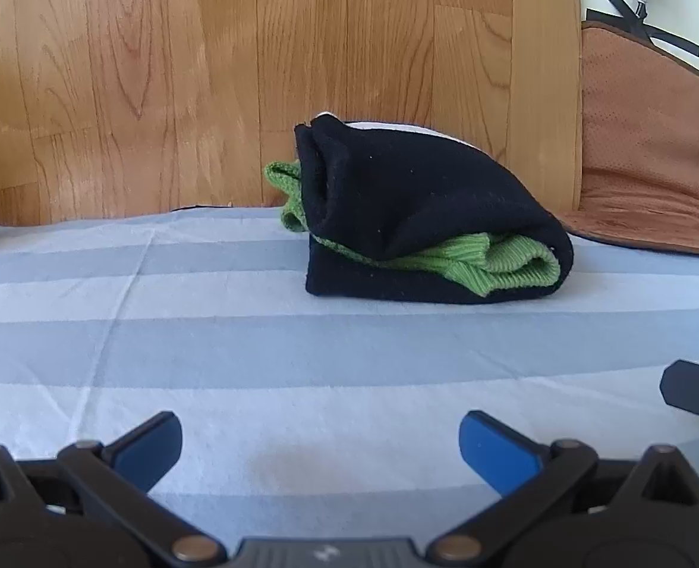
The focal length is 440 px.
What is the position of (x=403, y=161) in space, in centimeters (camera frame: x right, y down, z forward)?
(3.5, -7.7, 27.4)

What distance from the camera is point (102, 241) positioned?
13.54 inches

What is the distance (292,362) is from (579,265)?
25.8 centimetres

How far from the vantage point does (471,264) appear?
25.9cm

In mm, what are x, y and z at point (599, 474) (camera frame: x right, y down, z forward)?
(56, 41, 80)

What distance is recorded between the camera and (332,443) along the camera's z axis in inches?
6.76

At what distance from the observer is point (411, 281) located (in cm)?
26.8

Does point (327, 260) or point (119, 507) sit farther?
point (327, 260)

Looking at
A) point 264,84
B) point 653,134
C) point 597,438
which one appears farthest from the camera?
point 653,134

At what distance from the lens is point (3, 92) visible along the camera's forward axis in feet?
1.107

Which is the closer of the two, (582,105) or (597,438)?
(597,438)

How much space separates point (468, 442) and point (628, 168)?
504 millimetres

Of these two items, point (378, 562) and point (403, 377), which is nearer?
point (378, 562)

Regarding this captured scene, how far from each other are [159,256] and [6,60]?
1.009ft

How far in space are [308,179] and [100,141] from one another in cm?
27.4

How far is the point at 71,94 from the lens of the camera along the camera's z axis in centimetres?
36.1

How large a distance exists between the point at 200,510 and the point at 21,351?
0.160m

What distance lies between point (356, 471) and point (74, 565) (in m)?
0.127

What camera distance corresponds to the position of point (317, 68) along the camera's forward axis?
0.393m

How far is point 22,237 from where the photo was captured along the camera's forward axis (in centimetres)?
36.3

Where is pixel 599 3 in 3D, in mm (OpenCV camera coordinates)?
(297, -332, 385)

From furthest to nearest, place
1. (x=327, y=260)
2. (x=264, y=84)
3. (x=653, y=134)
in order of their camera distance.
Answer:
(x=653, y=134) → (x=264, y=84) → (x=327, y=260)

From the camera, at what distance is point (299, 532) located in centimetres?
13.5
